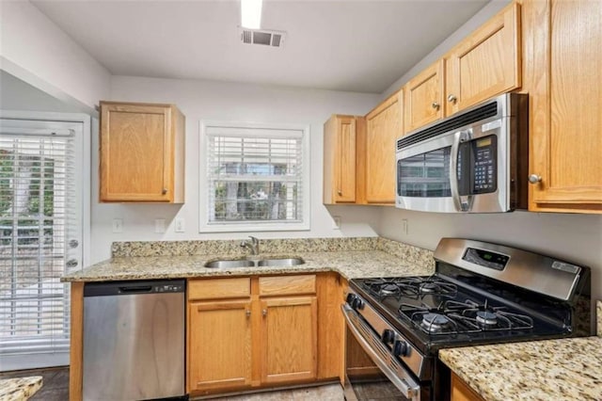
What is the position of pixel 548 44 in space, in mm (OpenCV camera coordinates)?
(824, -518, 1007)

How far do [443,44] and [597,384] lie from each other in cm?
196

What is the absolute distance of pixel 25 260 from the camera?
2.42 meters

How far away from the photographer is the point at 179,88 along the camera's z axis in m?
2.63

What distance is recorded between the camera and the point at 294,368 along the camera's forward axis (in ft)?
7.06

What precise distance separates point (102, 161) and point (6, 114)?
37.9 inches

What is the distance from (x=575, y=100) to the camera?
93 centimetres

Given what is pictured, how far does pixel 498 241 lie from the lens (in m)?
1.59

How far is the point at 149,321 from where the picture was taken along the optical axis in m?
1.96

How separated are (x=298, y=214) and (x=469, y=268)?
1585 mm

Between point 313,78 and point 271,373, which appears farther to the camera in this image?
point 313,78

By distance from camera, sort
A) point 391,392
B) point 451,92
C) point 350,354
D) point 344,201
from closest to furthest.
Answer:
1. point 391,392
2. point 451,92
3. point 350,354
4. point 344,201

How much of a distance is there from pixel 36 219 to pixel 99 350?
1265 mm

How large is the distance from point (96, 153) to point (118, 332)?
1.44 meters

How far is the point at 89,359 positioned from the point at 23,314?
1.04m

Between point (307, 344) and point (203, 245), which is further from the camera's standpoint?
point (203, 245)

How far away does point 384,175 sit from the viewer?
7.17 feet

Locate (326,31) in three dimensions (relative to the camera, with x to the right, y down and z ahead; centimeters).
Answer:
(16, -105, 189)

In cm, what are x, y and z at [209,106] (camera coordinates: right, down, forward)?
(-81, -83, 268)

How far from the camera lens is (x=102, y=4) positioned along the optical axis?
165 centimetres

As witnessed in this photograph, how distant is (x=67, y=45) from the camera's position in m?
1.96

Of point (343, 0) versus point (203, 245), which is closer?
point (343, 0)

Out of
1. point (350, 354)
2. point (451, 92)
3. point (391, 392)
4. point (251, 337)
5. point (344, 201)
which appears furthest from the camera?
point (344, 201)
